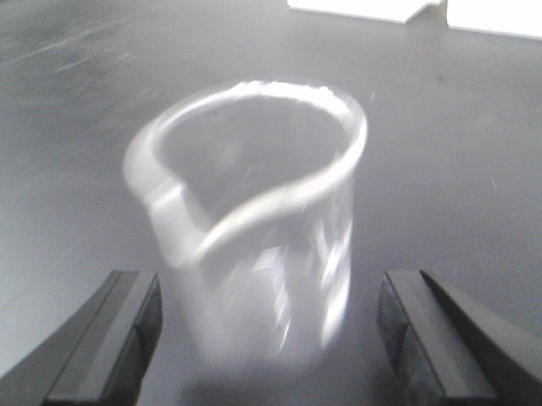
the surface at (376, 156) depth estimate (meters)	0.211
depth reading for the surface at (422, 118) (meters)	0.251
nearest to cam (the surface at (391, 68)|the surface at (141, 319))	surface at (141, 319)
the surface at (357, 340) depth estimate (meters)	0.136
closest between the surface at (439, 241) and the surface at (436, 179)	surface at (439, 241)
